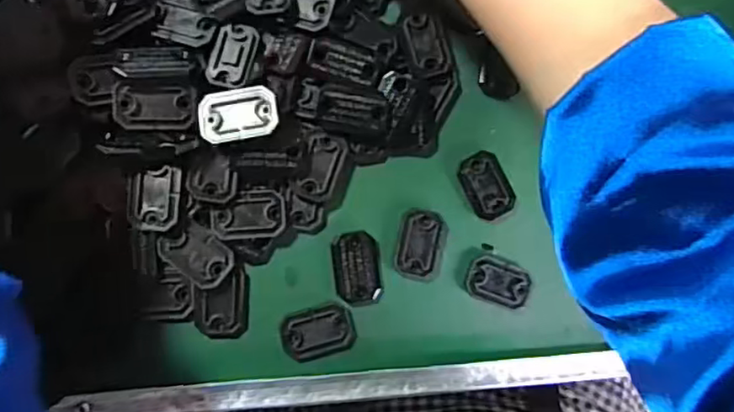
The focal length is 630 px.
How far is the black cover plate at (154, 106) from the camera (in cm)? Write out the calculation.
Opposite edges: (111, 105), (196, 110)
Actual span ≈ 4.5 cm
Span in pixels = √((196 − 111)² + (110 − 105)²) = 85 px
Depth = focal length × actual span ÷ span in pixels = 630 × 4.5 ÷ 85 = 33.4 cm
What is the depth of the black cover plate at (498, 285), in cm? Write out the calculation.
Opposite edges: (467, 270), (530, 291)
Actual span ≈ 4.1 cm
Span in pixels = √((530 − 467)² + (291 − 270)²) = 66 px
Depth = focal length × actual span ÷ span in pixels = 630 × 4.1 ÷ 66 = 39.1 cm
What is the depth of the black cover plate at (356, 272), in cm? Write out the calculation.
Opposite edges: (352, 231), (361, 305)
Actual span ≈ 4.5 cm
Span in pixels = √((361 − 352)² + (305 − 231)²) = 75 px
Depth = focal length × actual span ÷ span in pixels = 630 × 4.5 ÷ 75 = 37.8 cm
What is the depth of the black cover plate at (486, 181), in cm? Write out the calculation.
Opposite edges: (470, 155), (501, 216)
Actual span ≈ 4.3 cm
Span in pixels = √((501 − 470)² + (216 − 155)²) = 68 px
Depth = focal length × actual span ÷ span in pixels = 630 × 4.3 ÷ 68 = 39.8 cm
